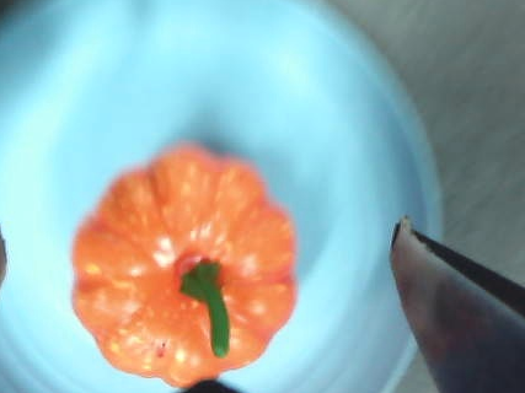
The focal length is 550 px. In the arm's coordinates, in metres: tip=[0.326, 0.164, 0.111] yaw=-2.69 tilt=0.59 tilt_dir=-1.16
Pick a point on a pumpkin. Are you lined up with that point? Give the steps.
Pumpkin: pixel (185, 260)
Going straight down, the gripper lands at: (195, 241)
Gap right in the image ≈ -0.003 m
Gap up in the image ≈ -0.005 m
Image right, in the arm's axes = (cos(yaw), sin(yaw)) = (cos(-2.69), sin(-2.69)) = (-0.900, -0.436)
Image up, in the arm's axes = (-sin(yaw), cos(yaw)) = (0.436, -0.900)
Move = gap right * image right + gap up * image up = -0.003 * (-0.900, -0.436) + (-0.005) * (0.436, -0.900) = (0.001, 0.006) m
Goal = tip + move = (0.326, 0.164) + (0.001, 0.006) = (0.327, 0.170) m
Length of the move = sqrt(0.001^2 + 0.006^2) = 0.006 m
Lined up (within 0.02 m)? 0.006 < 0.02, so yes
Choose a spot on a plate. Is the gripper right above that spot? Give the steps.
Plate: pixel (166, 60)
Going straight down, the gripper lands at: (195, 241)
Gap right in the image ≈ -0.011 m
Gap up in the image ≈ 0.078 m
Image right, in the arm's axes = (cos(yaw), sin(yaw)) = (cos(-2.69), sin(-2.69)) = (-0.900, -0.436)
Image up, in the arm's axes = (-sin(yaw), cos(yaw)) = (0.436, -0.900)
Move = gap right * image right + gap up * image up = -0.011 * (-0.900, -0.436) + 0.078 * (0.436, -0.900) = (0.044, -0.065) m
Goal = tip + move = (0.326, 0.164) + (0.044, -0.065) = (0.370, 0.099) m
Length of the move = sqrt(0.044^2 + (-0.065)^2) = 0.078 m
Lined up (within 0.02 m)? 0.078 >= 0.02, so no
